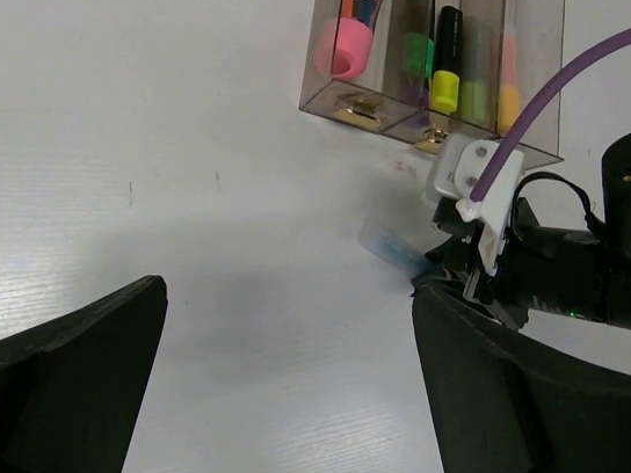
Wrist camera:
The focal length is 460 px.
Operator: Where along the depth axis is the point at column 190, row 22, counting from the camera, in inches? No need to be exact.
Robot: 14 in
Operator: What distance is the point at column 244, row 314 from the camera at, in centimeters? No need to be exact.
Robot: 35 cm
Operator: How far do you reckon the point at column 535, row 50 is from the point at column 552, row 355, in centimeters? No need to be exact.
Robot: 47 cm
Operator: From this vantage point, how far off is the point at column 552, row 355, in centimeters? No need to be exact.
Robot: 9 cm
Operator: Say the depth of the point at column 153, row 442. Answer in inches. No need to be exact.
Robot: 12 in
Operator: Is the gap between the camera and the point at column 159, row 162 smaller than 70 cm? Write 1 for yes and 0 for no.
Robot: 1
